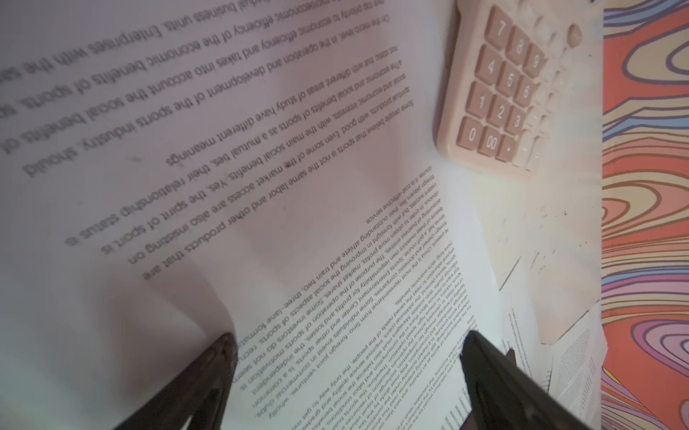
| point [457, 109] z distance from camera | 13.4cm. |
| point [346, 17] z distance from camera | 10.5cm. |
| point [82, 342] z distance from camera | 7.4cm. |
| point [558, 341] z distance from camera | 33.8cm. |
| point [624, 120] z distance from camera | 33.3cm. |
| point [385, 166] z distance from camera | 12.8cm. |
